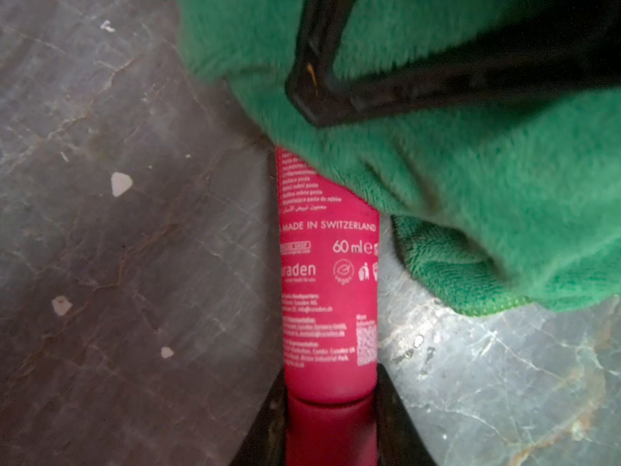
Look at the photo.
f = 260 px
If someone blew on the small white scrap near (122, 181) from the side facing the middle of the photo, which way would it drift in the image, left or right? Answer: left
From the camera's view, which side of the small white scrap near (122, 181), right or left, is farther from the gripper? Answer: left
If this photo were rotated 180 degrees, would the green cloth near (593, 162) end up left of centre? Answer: yes
